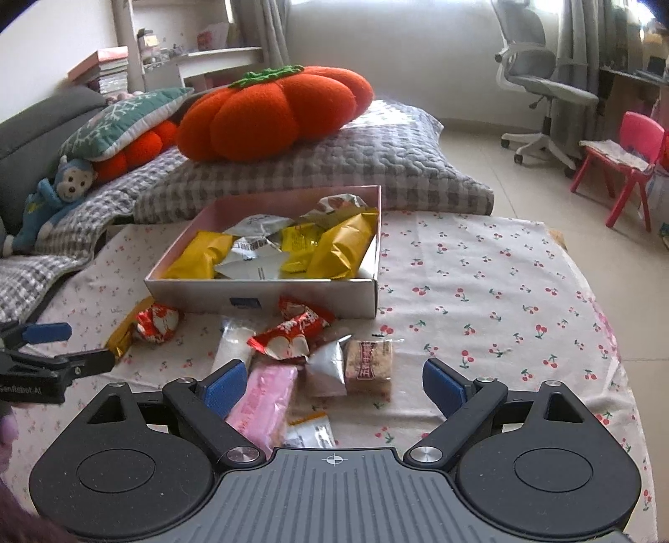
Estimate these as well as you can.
(1) I'd like to know the distance between the office chair seen at (538,84) and the surface at (476,418). Tell me briefly.
Solution: Going straight from the office chair seen at (538,84) to the surface at (476,418) covers 1.759 m.
(2) I'd like to know the distance between the surface at (230,310) and the cherry-print cloth seen at (480,292). Tell me briefly.
Solution: Going straight from the surface at (230,310) to the cherry-print cloth seen at (480,292) covers 0.257 m.
(3) I'd like to know the distance between the pink packet seen at (262,400) and the surface at (380,275). Tell me briefly.
Solution: Going straight from the pink packet seen at (262,400) to the surface at (380,275) covers 0.190 m.
(4) I'd like to know the distance between the surface at (565,355) and the box seen at (292,292). Tell me briefly.
Solution: Going straight from the surface at (565,355) to the box seen at (292,292) covers 0.260 m.
